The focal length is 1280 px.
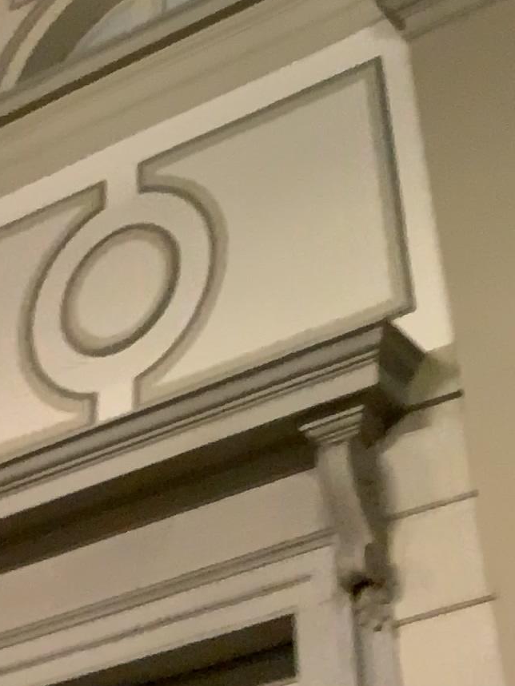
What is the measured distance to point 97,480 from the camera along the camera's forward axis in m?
4.77

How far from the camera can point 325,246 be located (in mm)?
4957

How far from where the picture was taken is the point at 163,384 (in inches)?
200

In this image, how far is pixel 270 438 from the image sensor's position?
182 inches

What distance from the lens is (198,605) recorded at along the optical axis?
15.0 ft

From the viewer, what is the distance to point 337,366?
4.32 m

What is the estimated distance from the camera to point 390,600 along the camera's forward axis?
4.10 meters

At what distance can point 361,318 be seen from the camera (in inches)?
172

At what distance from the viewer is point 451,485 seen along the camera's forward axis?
4174mm
